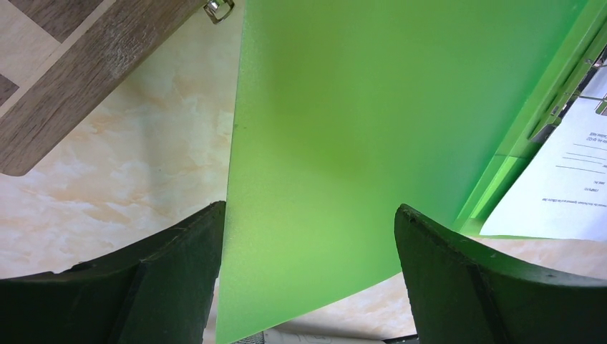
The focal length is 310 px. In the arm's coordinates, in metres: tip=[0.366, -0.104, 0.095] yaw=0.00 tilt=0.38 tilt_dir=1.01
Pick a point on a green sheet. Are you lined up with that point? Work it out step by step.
Green sheet: at (386, 85)
Spot straight below the gripper: (301, 191)
Error right in the image ≈ 0.049 m
Error up in the image ≈ 0.048 m
Image right, in the arm's axes = (cos(yaw), sin(yaw)) = (cos(0.00), sin(0.00)) = (1.000, 0.000)
Image up, in the arm's axes = (-sin(yaw), cos(yaw)) = (0.000, 1.000)
Move = error right × image right + error up × image up = 0.049 × (1.000, 0.000) + 0.048 × (0.000, 1.000) = (0.049, 0.048) m
Goal = tip + move = (0.366, -0.104) + (0.049, 0.048) = (0.415, -0.056) m
Distance to move = √(0.049² + 0.048²) = 0.069 m
Lined up (within 0.02 m)? 0.069 ≥ 0.02, so no
